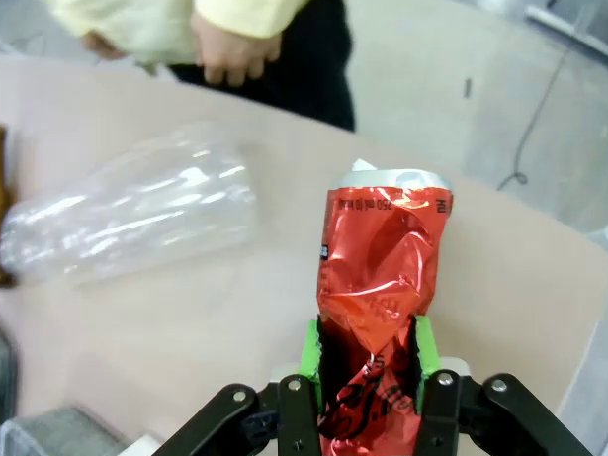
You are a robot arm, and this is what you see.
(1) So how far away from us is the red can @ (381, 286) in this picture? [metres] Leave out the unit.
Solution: 0.125
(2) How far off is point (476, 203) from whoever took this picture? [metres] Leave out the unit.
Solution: 0.222
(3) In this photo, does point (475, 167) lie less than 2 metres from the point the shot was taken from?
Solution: Yep.
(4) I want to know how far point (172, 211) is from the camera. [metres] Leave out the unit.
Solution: 0.261
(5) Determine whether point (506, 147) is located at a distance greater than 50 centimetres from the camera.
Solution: Yep.
